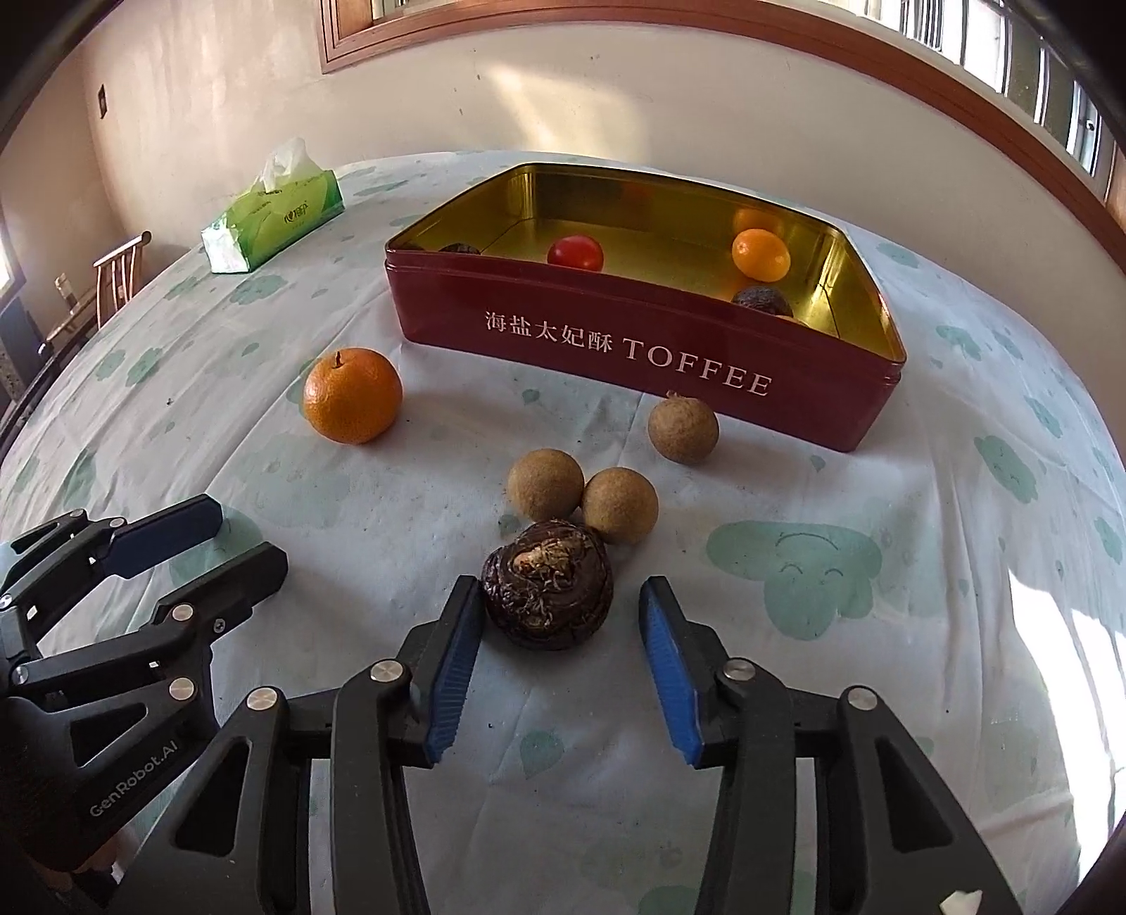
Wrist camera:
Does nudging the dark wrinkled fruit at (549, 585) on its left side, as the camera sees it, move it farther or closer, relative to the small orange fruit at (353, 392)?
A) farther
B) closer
A)
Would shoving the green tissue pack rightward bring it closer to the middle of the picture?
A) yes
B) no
A)
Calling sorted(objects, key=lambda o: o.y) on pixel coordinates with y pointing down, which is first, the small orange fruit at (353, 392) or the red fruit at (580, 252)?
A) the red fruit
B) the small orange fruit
A)
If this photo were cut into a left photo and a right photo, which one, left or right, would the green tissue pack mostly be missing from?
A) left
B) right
B)
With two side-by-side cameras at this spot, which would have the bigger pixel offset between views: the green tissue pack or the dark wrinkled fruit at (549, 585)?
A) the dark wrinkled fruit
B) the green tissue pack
A)
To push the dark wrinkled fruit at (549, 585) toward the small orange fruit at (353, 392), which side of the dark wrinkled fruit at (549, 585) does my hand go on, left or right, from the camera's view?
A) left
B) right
B)
